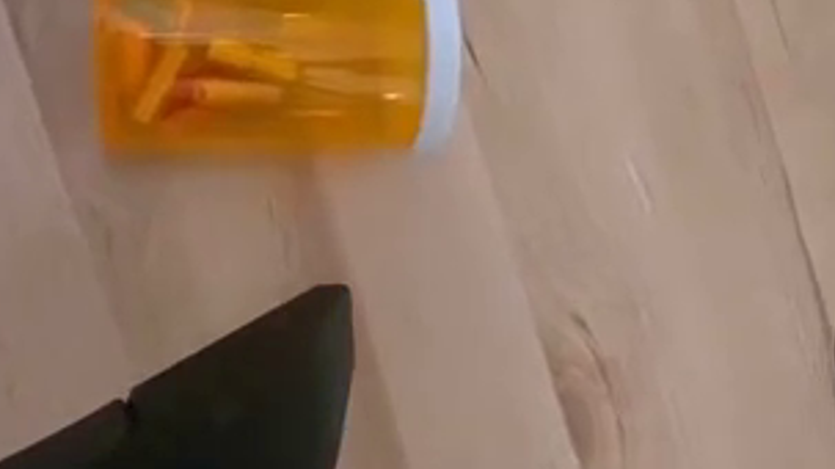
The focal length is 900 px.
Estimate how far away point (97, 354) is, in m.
0.18
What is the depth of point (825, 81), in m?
0.27
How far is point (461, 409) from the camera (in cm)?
21.4
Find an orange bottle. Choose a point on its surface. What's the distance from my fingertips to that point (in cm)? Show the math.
Where the fingertips would meet: at (608, 317), depth ≈ 10.9 cm
Orange bottle: at (279, 56), depth ≈ 17.7 cm
Forward = object depth − fingertip depth = 17.7 − 10.9 = 6.8 cm
Right of the fingertips ≈ -5.9 cm
Down from the fingertips ≈ -4.0 cm
Distance = √(forward² + right² + down²) = √(6.8² + (-5.9)² + (-4.0)²) = 9.9 cm
